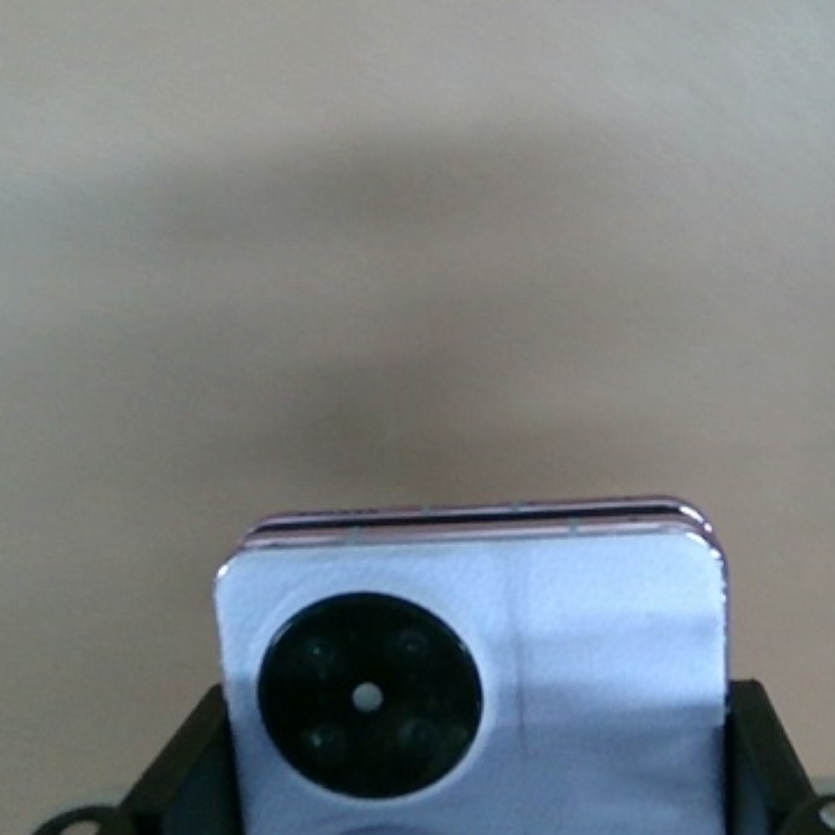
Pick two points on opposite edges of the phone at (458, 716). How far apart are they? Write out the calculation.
Real size ≈ 7.1 cm
Edges: (232, 718), (725, 714)
Apparent size = √((725 − 232)² + (718 − 714)²) = 493 px
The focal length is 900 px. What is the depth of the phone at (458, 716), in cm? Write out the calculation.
Distance = focal length × real size ÷ apparent size = 900 × 7.1 ÷ 493 = 13.0 cm
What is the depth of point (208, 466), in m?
0.337
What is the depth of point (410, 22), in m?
0.293
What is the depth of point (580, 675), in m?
0.128
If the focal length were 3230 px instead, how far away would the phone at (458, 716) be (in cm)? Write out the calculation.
Distance = focal length × real size ÷ apparent size = 3230 × 7.1 ÷ 493 = 46.5 cm
